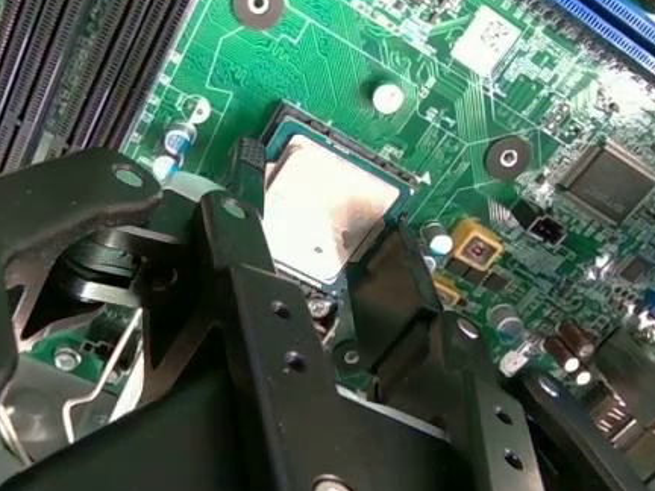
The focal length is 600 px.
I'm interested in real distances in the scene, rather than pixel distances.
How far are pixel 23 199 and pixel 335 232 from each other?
8.4 centimetres

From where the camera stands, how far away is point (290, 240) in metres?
0.15

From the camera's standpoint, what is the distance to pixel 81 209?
0.09 m

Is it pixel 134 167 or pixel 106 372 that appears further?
pixel 106 372

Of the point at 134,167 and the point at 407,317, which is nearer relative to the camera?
the point at 134,167

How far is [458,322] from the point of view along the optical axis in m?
0.13

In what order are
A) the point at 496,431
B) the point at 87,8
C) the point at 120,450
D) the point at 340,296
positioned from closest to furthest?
the point at 120,450 → the point at 496,431 → the point at 87,8 → the point at 340,296

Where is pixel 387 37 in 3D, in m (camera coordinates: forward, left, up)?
(0.143, -0.014, 0.049)

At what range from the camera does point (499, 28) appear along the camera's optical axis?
145 millimetres

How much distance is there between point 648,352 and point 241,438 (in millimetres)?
151

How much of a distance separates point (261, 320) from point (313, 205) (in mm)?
71

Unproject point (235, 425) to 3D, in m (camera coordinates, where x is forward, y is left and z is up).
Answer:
(0.073, 0.011, -0.022)

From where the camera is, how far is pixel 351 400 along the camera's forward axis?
0.09m

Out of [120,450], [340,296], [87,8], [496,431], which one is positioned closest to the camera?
[120,450]

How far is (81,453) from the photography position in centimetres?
6.0

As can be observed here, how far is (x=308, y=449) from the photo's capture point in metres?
0.07

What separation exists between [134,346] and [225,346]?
0.336ft

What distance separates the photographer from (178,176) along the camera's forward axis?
127mm

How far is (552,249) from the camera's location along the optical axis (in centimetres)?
17.5

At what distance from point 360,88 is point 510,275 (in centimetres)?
7.1

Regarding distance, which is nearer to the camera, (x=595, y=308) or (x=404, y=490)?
(x=404, y=490)

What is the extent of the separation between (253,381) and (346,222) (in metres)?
0.09

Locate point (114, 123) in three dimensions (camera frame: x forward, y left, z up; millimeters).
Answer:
(143, 52, 30)
